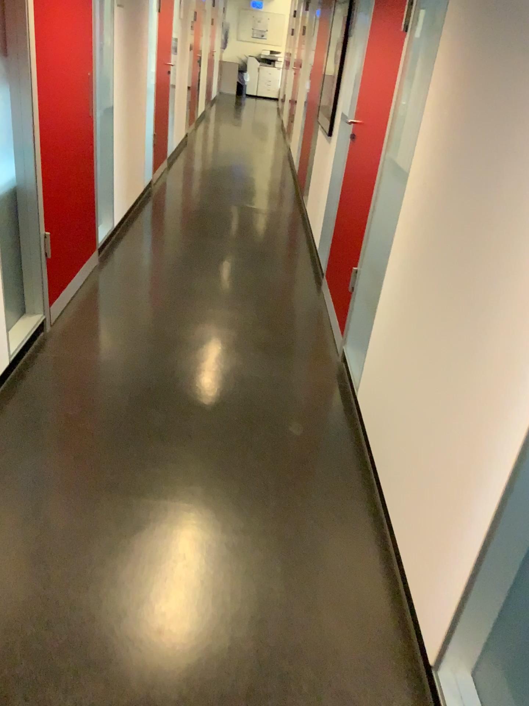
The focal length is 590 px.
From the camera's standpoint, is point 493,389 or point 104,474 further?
point 104,474

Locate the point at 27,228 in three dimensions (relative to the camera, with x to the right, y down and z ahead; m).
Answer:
(-1.09, -0.54, 2.70)

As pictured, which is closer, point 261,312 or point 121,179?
point 261,312

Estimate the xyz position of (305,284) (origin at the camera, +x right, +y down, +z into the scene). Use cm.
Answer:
(29, -41, 397)

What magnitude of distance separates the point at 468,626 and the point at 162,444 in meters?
1.29

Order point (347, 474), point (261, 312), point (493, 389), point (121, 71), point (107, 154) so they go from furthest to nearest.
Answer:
point (121, 71)
point (107, 154)
point (261, 312)
point (347, 474)
point (493, 389)

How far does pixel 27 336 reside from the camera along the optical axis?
281 cm

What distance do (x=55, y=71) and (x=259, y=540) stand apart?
223cm

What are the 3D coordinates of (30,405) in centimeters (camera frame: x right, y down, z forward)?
(-94, 24, 237)

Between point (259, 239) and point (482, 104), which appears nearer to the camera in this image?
point (482, 104)

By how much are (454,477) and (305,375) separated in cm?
147

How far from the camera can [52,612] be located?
1.57 m

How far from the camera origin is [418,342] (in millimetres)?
1805

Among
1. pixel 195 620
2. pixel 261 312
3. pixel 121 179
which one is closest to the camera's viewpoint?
pixel 195 620

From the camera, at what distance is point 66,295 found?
3.23 metres

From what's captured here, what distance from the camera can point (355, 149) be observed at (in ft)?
10.3

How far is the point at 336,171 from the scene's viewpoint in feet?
13.3

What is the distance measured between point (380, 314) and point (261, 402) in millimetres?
680

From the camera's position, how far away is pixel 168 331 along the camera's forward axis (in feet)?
10.2

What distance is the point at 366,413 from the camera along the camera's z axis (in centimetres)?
236

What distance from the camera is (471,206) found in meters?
1.50

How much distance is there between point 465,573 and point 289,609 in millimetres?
574

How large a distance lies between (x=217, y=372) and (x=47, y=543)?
1.21 m
